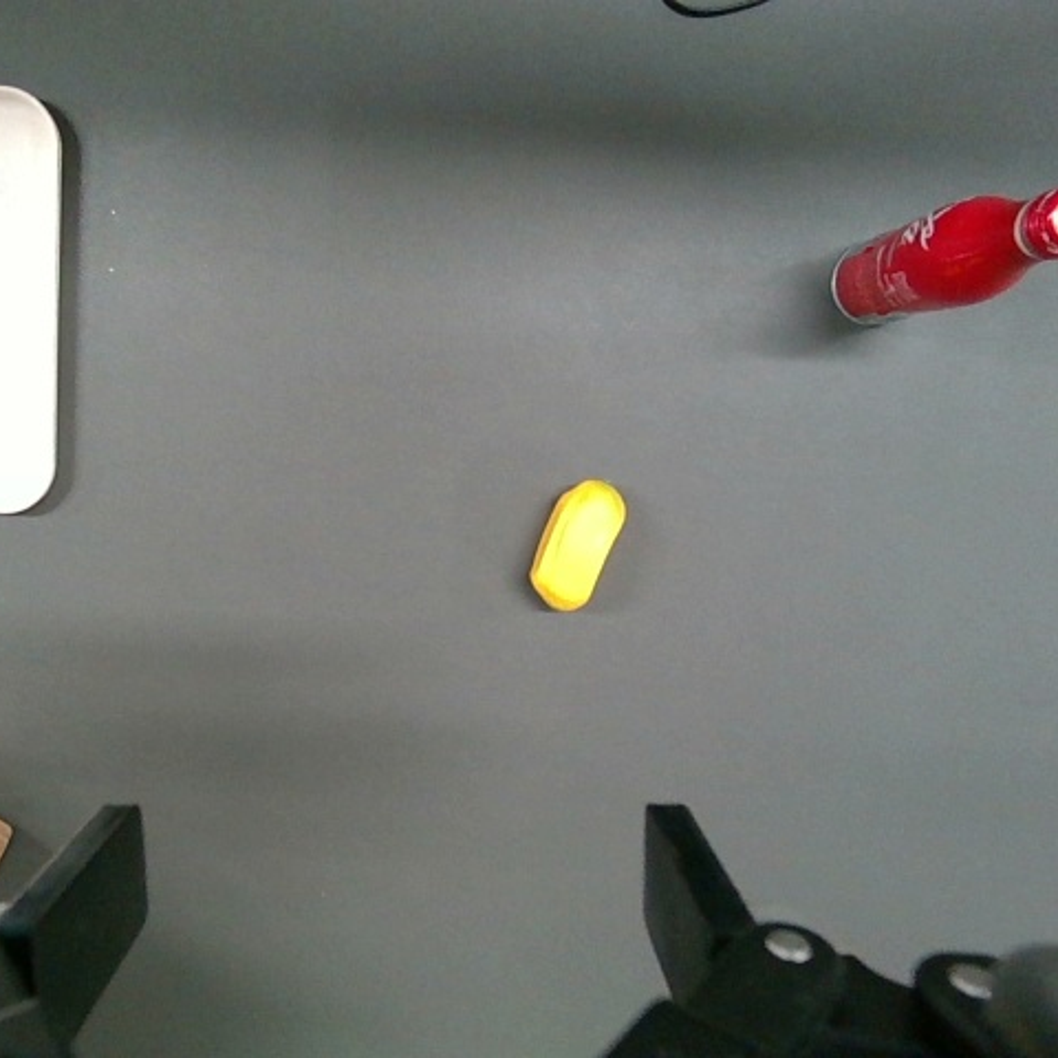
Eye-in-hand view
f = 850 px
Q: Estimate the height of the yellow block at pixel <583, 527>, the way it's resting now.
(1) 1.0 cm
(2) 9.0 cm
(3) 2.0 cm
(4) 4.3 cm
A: 4
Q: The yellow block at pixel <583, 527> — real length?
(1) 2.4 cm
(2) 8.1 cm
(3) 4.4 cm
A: 2
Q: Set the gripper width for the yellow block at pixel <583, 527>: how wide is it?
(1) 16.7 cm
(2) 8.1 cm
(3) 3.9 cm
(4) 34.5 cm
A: 3
